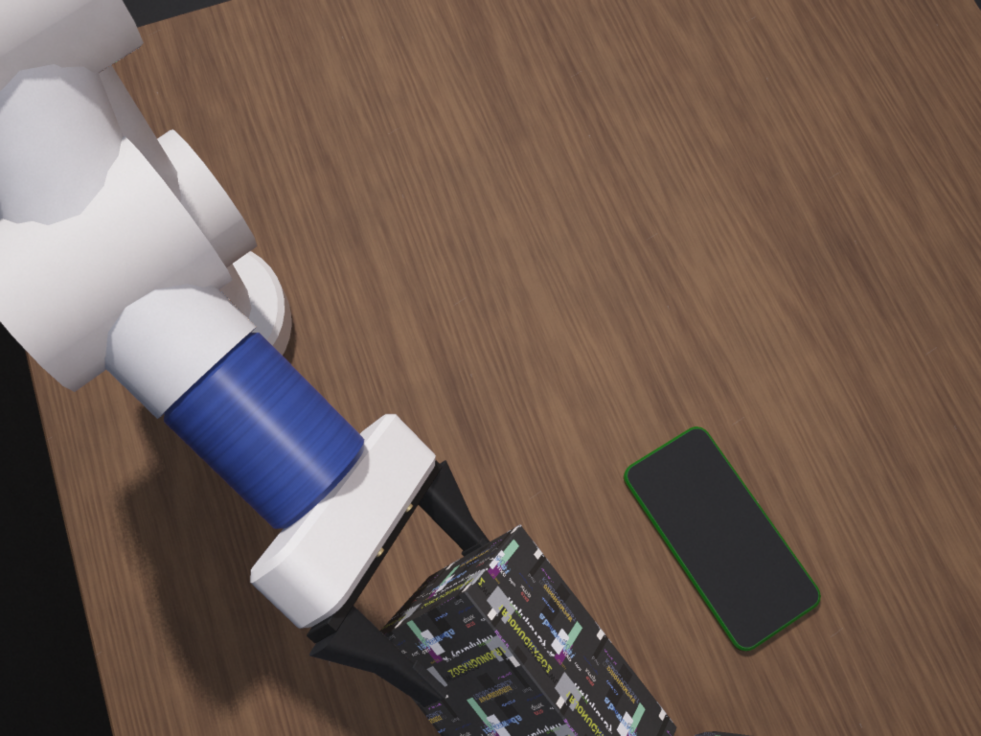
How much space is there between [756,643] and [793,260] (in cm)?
28.2

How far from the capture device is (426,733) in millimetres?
621

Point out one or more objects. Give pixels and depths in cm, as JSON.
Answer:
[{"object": "phone", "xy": [721, 539], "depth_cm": 65.4}]

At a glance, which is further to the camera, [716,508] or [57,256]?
[716,508]

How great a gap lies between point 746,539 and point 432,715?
263 millimetres

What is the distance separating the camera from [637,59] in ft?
2.582

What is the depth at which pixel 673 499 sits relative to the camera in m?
0.662

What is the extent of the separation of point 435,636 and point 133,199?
0.804 feet

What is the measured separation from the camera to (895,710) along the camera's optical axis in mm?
627

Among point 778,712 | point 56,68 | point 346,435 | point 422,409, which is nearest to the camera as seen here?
point 56,68

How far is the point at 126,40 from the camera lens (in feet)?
1.384

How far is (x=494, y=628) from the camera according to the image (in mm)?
454

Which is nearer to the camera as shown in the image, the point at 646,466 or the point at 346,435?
the point at 346,435

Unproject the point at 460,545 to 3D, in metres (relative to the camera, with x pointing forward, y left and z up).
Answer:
(0.528, 0.016, -0.096)

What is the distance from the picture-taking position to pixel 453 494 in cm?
52.5

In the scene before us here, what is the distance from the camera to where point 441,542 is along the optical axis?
660mm

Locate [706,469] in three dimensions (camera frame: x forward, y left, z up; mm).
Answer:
(669, -148, -69)

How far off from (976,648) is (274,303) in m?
0.523
